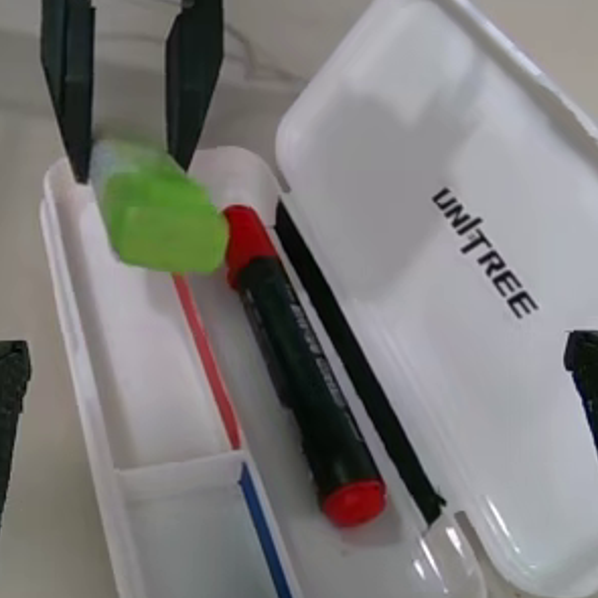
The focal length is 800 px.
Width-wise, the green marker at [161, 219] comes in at 37 millimetres.
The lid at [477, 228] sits 223 millimetres from the camera.
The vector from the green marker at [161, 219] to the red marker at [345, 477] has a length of 84 millimetres.
